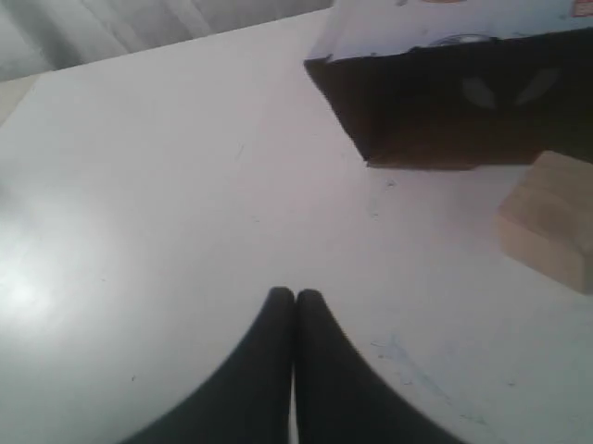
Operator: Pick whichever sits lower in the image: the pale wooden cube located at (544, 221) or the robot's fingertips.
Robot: The robot's fingertips.
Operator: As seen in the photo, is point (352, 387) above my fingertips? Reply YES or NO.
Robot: NO.
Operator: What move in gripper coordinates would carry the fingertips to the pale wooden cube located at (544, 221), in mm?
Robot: 159 mm right, 40 mm down, 165 mm forward.
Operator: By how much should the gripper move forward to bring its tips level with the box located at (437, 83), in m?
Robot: ~0.388 m.
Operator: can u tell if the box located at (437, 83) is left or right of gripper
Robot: Right.
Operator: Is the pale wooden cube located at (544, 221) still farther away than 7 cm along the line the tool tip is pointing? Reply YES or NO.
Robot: YES.
